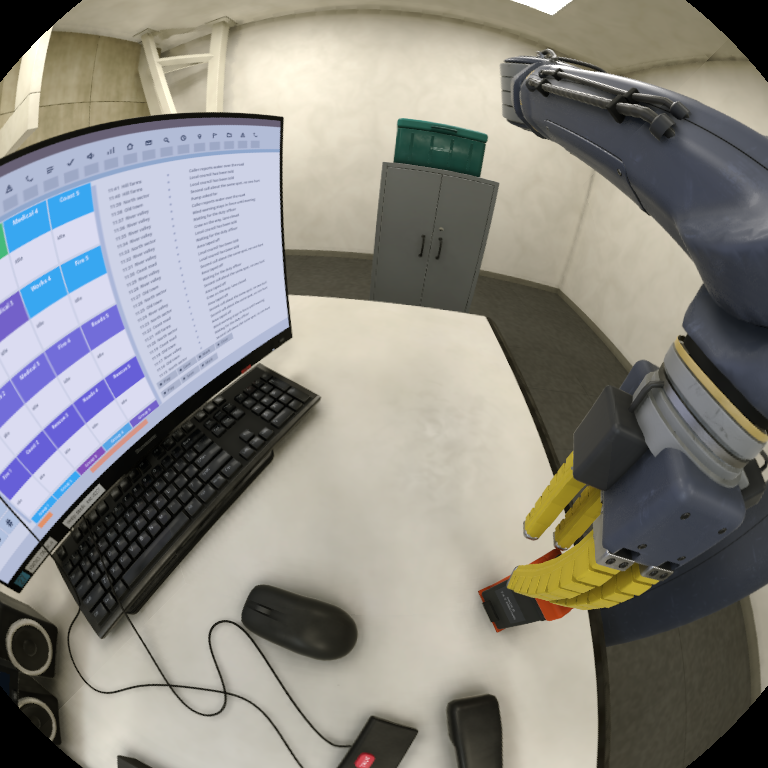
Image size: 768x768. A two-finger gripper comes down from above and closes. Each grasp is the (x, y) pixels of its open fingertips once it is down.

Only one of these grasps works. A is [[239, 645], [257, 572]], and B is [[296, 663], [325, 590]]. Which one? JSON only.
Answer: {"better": "B", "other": "slips"}

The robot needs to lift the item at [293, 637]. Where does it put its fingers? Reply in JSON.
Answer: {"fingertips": [[287, 658], [312, 589]]}

